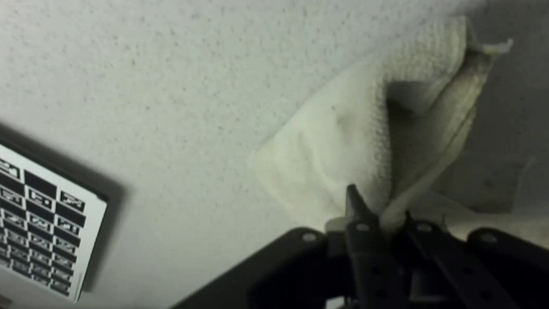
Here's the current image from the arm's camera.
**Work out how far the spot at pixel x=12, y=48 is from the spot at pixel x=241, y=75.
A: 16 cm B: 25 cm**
A: 16 cm

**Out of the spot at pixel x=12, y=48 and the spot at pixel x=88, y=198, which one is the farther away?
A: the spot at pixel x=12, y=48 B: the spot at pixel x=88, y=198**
B: the spot at pixel x=88, y=198

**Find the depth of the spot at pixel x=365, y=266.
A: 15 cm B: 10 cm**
B: 10 cm

